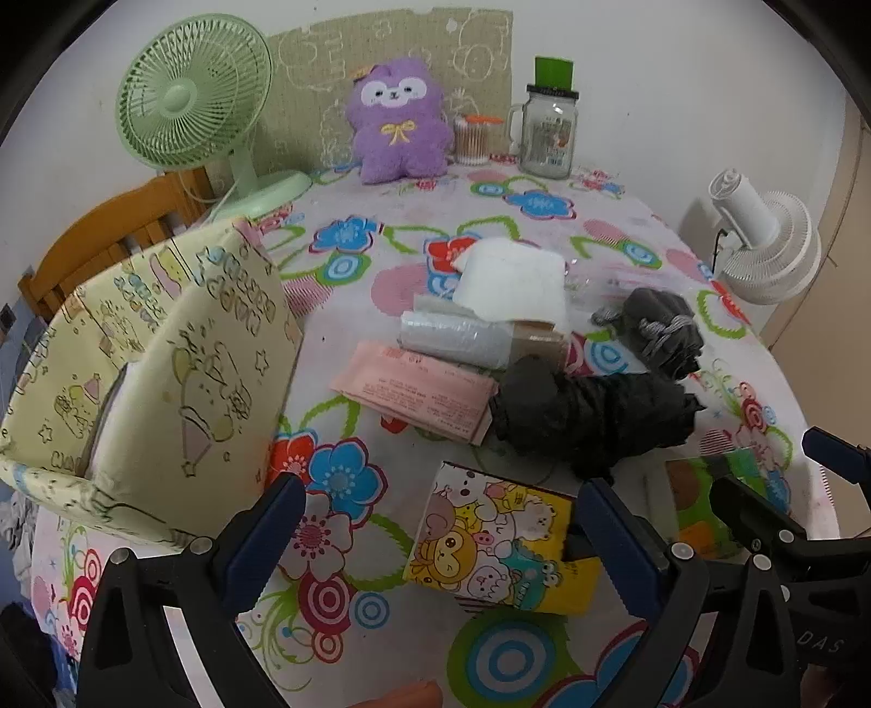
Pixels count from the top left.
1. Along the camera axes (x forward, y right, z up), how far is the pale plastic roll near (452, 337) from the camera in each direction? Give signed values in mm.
(186, 7, 24)
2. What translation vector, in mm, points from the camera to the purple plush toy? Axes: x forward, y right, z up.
(353, -47, 320)
